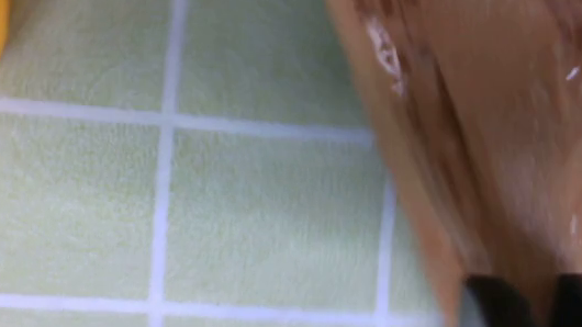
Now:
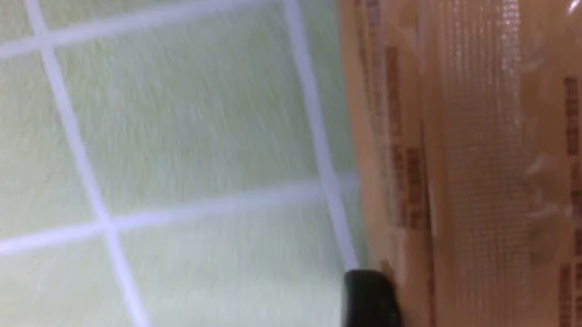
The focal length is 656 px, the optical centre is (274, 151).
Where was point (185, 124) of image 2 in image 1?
[268, 229]
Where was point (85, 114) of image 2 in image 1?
[178, 195]
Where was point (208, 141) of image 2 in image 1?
[283, 249]
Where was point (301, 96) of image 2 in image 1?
[379, 233]
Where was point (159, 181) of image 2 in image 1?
[224, 275]
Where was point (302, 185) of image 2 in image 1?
[353, 312]
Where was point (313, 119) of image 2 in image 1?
[383, 255]
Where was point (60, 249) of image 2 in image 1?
[98, 317]
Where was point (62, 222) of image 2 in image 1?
[111, 290]
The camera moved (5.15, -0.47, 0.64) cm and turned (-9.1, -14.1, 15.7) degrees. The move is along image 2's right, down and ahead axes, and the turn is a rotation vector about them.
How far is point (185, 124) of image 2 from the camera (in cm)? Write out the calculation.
In image 1: (268, 229)
Lens distortion: small
With the camera's turn undone = (268, 229) rotated by (9.1, 14.1, -15.7) degrees = (438, 102)
Parallax in x = 438 - 185 = 253 px
Pixels from centre = 438 - 274 = 164 px
Depth = (focal length * move right - pixels from centre * move ahead) / parallax = (656 * 5.15 - 164 * 0.64) / 253 = (3378.4 - 104.96) / 253 = 3273.44 / 253 = 12.9 cm
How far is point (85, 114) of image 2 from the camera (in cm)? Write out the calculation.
In image 1: (178, 195)
Lens distortion: small
With the camera's turn undone = (178, 195) rotated by (9.1, 14.1, -15.7) degrees = (340, 94)
Parallax in x = 340 - 85 = 255 px
Pixels from centre = 340 - 274 = 66 px
Depth = (focal length * move right - pixels from centre * move ahead) / parallax = (656 * 5.15 - 66 * 0.64) / 255 = (3378.4 - 42.24) / 255 = 3336.16 / 255 = 13.1 cm
